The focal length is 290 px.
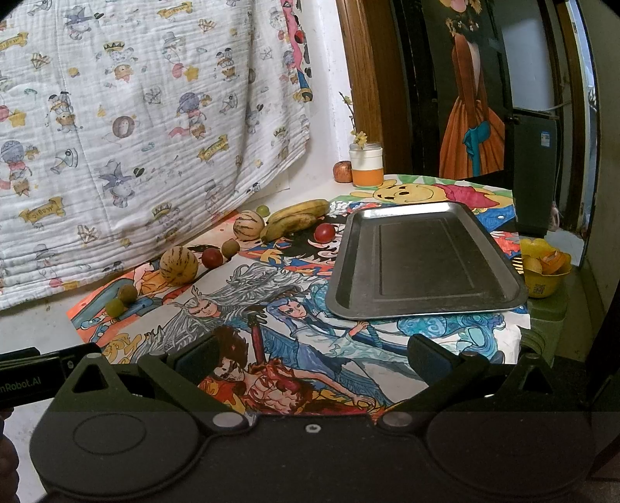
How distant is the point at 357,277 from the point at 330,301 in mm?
66

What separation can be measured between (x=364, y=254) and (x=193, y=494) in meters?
0.363

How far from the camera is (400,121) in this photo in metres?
0.790

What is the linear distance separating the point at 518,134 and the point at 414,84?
1.027 m

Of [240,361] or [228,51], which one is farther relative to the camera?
[228,51]

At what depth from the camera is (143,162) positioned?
0.366 metres

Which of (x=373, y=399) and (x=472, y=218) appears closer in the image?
(x=373, y=399)

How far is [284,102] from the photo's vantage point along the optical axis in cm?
56.4

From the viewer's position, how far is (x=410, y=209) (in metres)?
0.480

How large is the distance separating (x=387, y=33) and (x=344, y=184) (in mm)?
519

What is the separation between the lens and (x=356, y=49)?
60.7 cm

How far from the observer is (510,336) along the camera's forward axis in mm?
201

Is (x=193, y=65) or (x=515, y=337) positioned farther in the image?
(x=193, y=65)

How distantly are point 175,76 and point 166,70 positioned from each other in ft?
0.070

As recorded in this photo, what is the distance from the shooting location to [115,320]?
11.94 inches

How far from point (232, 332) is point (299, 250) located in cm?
19.2

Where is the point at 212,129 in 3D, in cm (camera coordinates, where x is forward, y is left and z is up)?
(44.8, 17.7, 24.2)

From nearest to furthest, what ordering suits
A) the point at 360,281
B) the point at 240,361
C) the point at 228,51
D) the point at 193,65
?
the point at 240,361, the point at 360,281, the point at 193,65, the point at 228,51

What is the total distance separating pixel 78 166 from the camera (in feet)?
0.945

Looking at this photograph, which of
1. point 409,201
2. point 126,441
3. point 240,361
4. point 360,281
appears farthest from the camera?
point 409,201

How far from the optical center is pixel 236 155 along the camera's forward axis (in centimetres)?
50.4

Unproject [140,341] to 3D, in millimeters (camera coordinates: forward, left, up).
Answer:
(256, 180, -77)

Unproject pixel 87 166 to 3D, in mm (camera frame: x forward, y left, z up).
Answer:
(300, 321, 143)
